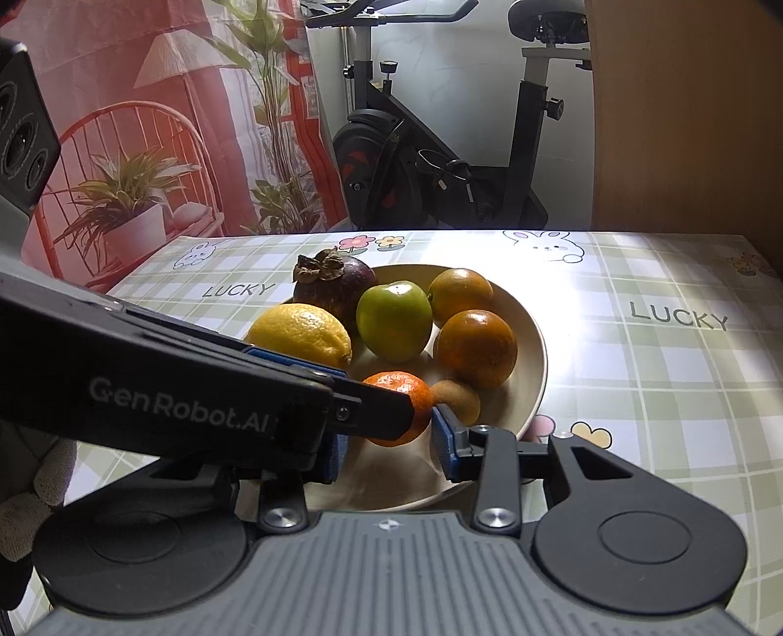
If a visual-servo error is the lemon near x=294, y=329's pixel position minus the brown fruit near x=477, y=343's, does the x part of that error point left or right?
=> left
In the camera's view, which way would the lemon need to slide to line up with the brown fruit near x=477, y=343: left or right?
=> right
